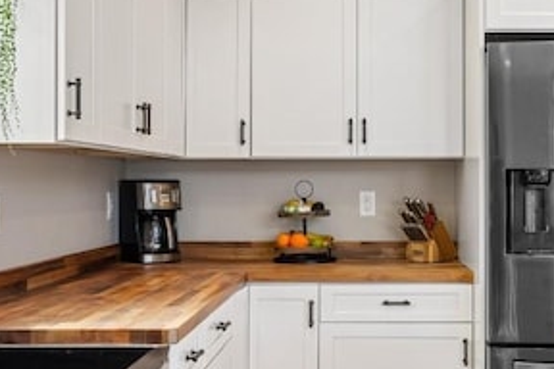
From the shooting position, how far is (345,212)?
12.1 ft

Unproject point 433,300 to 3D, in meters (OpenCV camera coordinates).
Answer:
(0.62, 0.46, 3.01)

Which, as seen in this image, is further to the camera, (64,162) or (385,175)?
(385,175)

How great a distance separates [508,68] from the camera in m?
2.78

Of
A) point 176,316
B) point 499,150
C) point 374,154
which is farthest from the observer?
point 374,154

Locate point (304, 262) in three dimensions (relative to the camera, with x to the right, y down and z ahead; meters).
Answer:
(0.13, 0.34, 3.42)

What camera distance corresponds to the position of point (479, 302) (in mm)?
2891

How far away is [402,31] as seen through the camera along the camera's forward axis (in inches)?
131

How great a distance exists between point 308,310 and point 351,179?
82 cm

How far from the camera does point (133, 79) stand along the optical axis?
272 cm

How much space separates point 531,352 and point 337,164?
1.32m

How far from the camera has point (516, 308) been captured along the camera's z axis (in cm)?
279

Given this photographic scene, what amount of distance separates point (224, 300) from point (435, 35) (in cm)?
149

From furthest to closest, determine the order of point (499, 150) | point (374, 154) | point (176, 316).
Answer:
1. point (374, 154)
2. point (499, 150)
3. point (176, 316)

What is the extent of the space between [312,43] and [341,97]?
0.87 feet

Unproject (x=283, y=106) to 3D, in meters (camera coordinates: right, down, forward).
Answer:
(0.04, -0.34, 3.41)

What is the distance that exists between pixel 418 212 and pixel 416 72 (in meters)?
0.64

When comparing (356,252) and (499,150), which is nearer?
(499,150)

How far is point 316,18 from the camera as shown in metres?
3.38

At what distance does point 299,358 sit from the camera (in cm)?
309

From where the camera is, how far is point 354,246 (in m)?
3.65

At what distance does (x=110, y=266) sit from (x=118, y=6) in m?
1.26

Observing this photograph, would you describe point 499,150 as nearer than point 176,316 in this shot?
No
